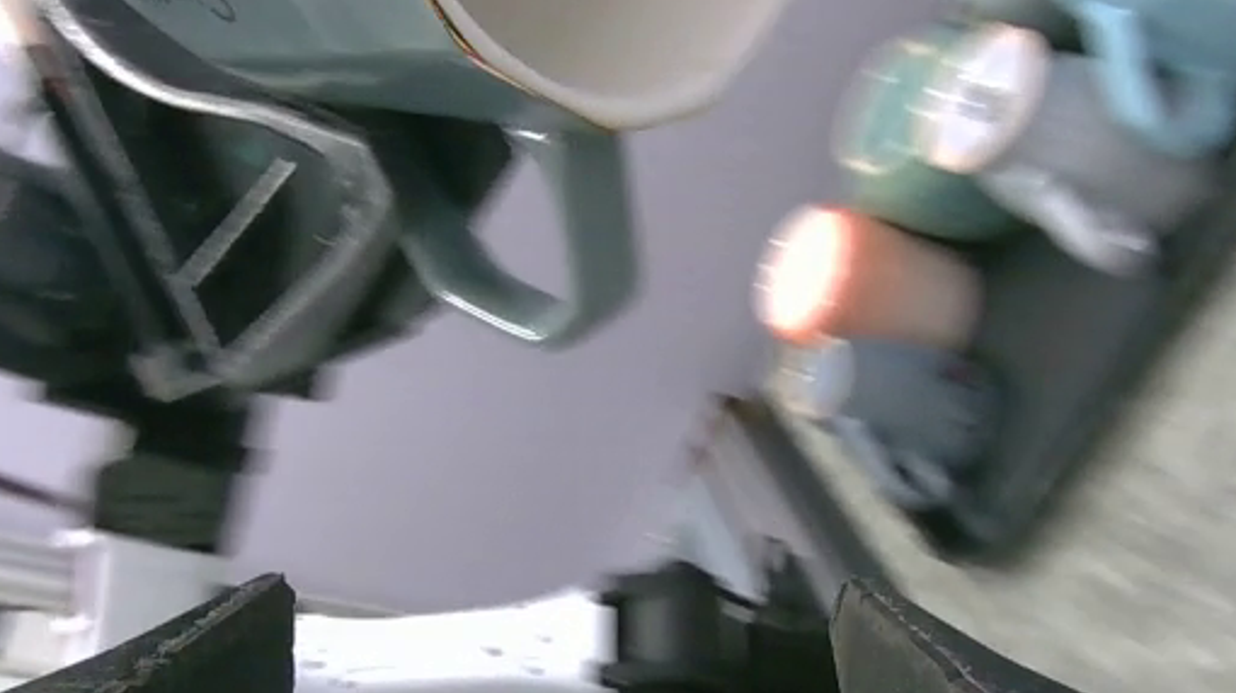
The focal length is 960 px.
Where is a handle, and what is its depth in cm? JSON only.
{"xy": [1186, 115], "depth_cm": 40.2}
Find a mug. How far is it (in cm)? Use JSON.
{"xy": [1205, 6], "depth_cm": 37.1}
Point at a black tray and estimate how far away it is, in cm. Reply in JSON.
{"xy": [1072, 338], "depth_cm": 47.1}
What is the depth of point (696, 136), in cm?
68.3
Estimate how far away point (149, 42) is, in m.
0.197
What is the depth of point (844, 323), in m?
0.531
